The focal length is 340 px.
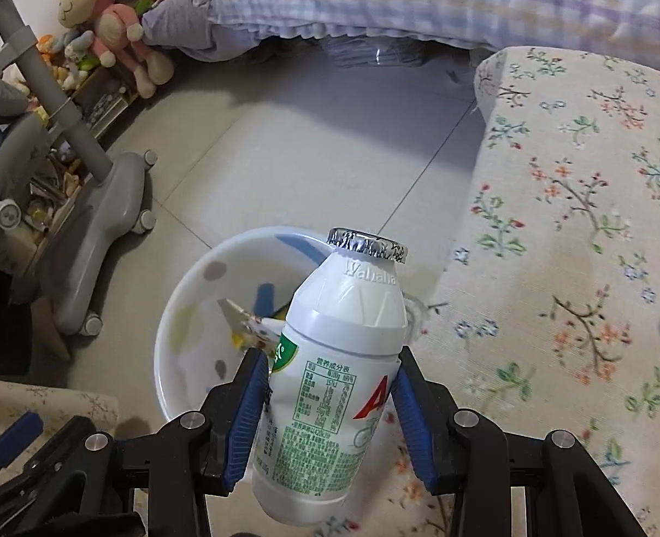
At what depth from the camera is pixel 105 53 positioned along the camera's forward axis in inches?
35.57

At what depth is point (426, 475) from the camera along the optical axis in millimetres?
65

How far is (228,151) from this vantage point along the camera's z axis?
2.734ft

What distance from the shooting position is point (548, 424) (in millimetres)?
129

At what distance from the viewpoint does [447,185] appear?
0.575m

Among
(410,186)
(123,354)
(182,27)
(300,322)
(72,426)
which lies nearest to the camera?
(300,322)

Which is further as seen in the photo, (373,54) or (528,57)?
(373,54)

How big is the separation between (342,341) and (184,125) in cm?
115.4

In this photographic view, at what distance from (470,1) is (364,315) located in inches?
17.70

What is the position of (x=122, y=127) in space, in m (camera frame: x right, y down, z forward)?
(-0.973, -0.661, 1.261)

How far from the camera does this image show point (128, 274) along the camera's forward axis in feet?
2.535

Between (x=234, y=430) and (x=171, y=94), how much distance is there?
59.78 inches

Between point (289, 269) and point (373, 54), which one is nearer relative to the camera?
point (289, 269)

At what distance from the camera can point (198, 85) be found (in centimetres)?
112.1

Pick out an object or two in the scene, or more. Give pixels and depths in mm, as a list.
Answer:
- white drink bottle (333, 378): 95 mm
- flowered tablecloth (601, 214): 159 mm

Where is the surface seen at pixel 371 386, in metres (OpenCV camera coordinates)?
(0.013, 0.036, 0.097)

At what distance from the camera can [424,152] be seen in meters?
0.622

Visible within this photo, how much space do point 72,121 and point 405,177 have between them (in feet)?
2.906
